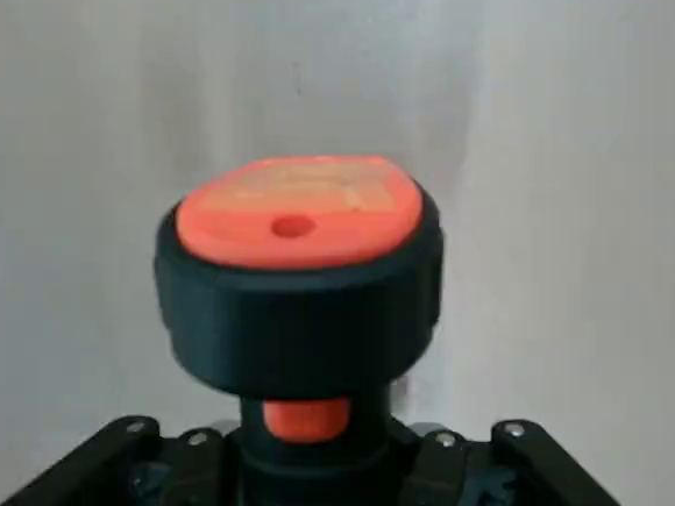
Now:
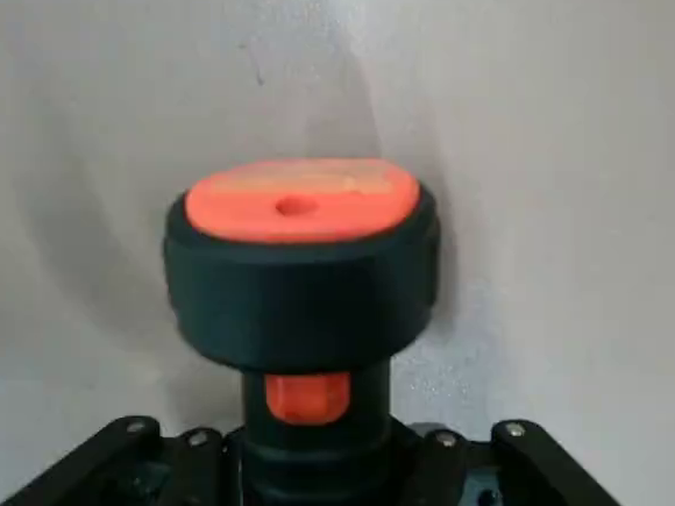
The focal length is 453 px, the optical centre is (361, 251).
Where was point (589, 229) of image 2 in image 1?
[498, 273]
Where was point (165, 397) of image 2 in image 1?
[152, 303]
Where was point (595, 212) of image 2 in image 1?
[505, 262]
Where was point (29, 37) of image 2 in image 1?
[145, 16]
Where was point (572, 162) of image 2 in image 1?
[498, 222]
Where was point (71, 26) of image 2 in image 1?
[177, 17]
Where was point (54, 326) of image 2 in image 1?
[86, 223]
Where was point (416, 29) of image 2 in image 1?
[416, 97]
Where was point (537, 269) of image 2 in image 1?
[453, 290]
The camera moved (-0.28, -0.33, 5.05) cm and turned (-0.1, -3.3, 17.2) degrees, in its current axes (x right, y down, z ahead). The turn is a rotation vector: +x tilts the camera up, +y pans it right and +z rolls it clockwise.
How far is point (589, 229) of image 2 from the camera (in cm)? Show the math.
Same point in image 1: (498, 273)
Lens distortion: small
With the camera's turn undone = (498, 273) rotated by (0.1, 3.3, -17.2) degrees = (527, 226)
Parallax in x = 527 - 589 = -62 px
Pixels from centre = 527 - 361 = 166 px
Depth = (focal length · move right - pixels from centre · move ahead) / parallax = (453 · (-0.28) - 166 · 5.05) / (-62) = (-126.84 - 838.3) / (-62) = -965.14 / (-62) = 15.6 cm
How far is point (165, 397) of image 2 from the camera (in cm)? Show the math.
Same point in image 1: (152, 303)
Lens distortion: small
With the camera's turn undone = (152, 303) rotated by (0.1, 3.3, -17.2) degrees = (206, 355)
Parallax in y = 355 - 397 = -42 px
Pixels from centre = 355 - 251 = 104 px
Depth = (focal length · move down - pixels from centre · move ahead) / parallax = (453 · (-0.33) - 104 · 5.05) / (-42) = (-149.49 - 525.2) / (-42) = -674.69 / (-42) = 16.1 cm
